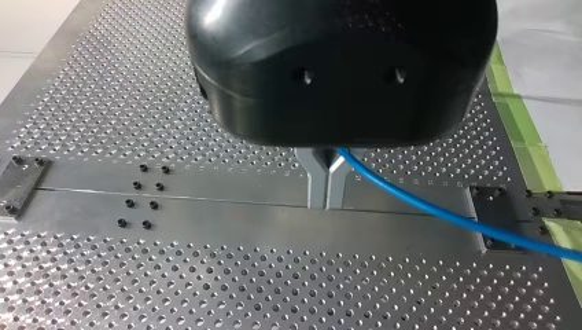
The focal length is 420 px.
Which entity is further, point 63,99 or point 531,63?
point 531,63

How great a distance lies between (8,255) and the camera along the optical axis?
48.3cm

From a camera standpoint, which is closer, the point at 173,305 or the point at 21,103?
the point at 173,305

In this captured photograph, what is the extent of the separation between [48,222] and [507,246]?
1.853 feet

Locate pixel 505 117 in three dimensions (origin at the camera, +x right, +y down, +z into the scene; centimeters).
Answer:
(33.8, -9.7, 67.5)

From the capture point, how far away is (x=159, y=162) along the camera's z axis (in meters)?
0.584

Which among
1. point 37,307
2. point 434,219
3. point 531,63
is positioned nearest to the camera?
point 37,307

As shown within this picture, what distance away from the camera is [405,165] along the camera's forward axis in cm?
59.8

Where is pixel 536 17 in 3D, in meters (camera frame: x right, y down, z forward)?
(0.518, -0.346, 0.901)

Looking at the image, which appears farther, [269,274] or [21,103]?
[21,103]

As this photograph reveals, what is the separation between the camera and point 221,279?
1.556ft

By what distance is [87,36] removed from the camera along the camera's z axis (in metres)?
0.775

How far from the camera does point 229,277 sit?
0.477 meters

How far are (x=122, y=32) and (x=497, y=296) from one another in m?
0.756

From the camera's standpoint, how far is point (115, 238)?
1.652ft

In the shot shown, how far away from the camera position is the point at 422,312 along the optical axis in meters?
0.459

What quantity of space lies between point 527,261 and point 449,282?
0.106 m

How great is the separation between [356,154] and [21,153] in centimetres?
47.3

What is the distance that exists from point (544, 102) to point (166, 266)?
0.651 metres

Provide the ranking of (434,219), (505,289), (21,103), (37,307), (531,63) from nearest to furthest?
(37,307), (505,289), (434,219), (21,103), (531,63)

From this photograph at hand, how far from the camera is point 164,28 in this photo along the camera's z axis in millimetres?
803

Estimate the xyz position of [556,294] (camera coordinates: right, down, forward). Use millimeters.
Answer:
(299, 134, 479)

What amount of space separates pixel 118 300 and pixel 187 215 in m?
0.126
